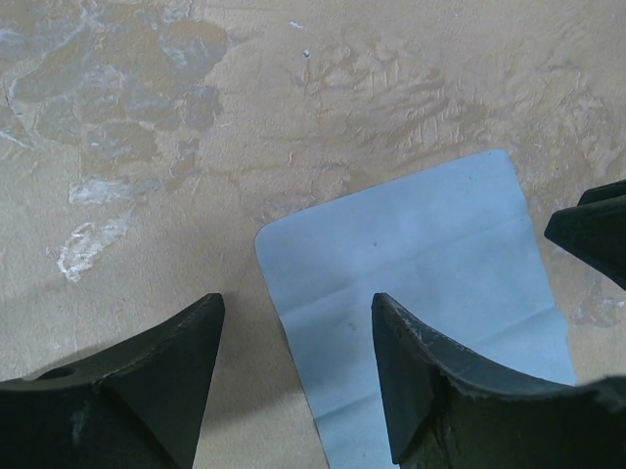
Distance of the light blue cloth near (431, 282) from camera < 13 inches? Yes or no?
yes
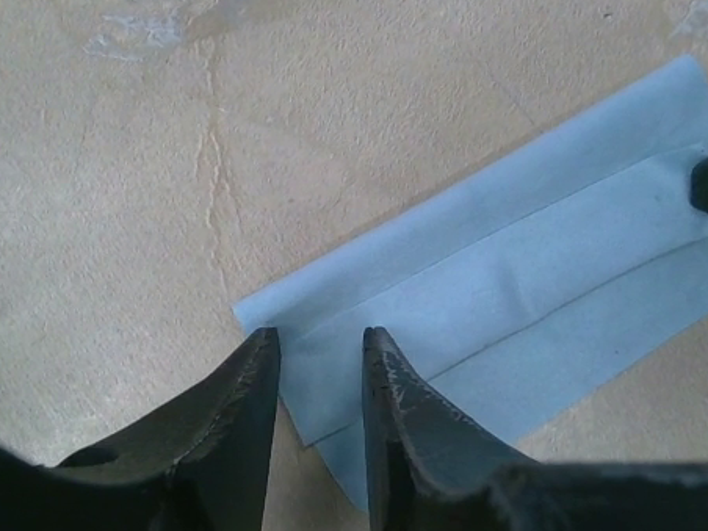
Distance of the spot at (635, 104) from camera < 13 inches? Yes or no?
yes
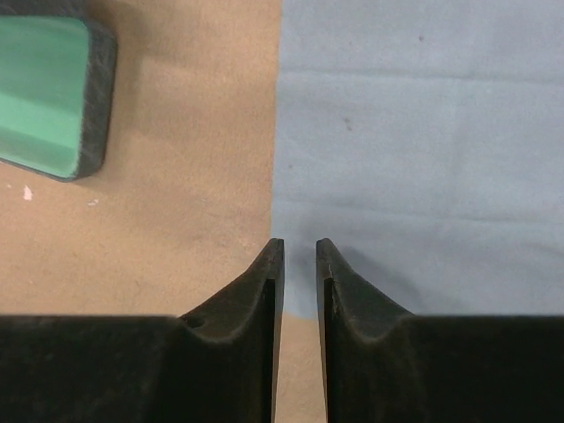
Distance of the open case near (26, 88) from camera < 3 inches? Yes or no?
no
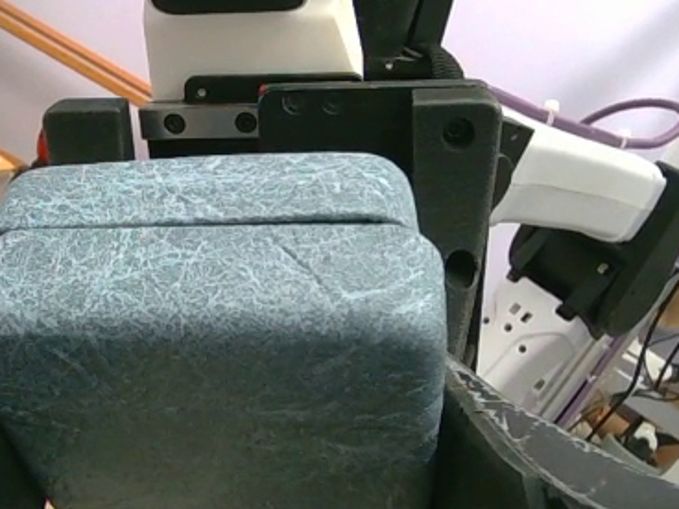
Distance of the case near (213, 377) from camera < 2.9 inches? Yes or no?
no
